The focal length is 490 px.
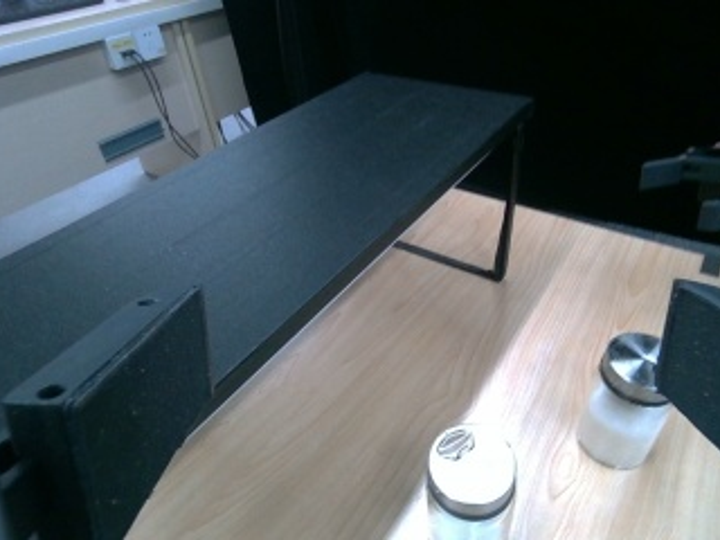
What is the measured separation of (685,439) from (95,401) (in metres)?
0.584

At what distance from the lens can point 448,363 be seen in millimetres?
604

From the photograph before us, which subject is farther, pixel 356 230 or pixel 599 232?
pixel 599 232

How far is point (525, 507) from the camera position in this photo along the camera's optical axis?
0.451m

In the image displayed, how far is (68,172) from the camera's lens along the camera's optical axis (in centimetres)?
159.6

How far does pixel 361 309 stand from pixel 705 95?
0.846 m

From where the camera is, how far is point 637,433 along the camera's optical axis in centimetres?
44.1

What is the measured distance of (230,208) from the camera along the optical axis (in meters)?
0.397

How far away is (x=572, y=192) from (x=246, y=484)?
1.065m

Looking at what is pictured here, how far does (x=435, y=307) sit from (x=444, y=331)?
0.051 meters

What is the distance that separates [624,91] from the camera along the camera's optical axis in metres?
1.038

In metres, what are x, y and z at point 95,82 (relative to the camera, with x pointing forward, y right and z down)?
(1.559, -0.825, -0.588)

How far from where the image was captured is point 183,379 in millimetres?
85

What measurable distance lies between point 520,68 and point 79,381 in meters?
1.243

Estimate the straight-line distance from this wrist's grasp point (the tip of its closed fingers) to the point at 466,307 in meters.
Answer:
0.590

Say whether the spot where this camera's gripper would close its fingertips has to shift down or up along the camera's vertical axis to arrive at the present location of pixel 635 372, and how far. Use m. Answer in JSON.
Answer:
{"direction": "down", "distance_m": 0.085}

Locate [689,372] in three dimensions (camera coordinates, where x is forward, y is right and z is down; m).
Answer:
(0.088, 0.062, 0.019)

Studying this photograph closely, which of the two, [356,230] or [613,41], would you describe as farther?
[613,41]

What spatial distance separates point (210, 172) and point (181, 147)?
1483 mm

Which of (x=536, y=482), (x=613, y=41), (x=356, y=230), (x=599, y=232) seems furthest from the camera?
(x=613, y=41)

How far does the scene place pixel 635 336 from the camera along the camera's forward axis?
0.456 m

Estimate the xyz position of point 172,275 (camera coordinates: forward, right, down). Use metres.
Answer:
(0.332, -0.125, 0.004)

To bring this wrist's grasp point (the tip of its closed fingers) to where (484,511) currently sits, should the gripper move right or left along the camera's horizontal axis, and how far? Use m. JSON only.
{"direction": "right", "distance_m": 0.077}

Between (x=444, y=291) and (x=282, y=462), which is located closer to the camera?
(x=282, y=462)

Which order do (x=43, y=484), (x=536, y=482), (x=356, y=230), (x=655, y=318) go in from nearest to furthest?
(x=43, y=484)
(x=356, y=230)
(x=536, y=482)
(x=655, y=318)

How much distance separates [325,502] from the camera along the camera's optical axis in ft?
1.554

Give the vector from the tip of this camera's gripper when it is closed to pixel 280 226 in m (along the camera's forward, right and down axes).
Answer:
(0.256, -0.074, -0.040)
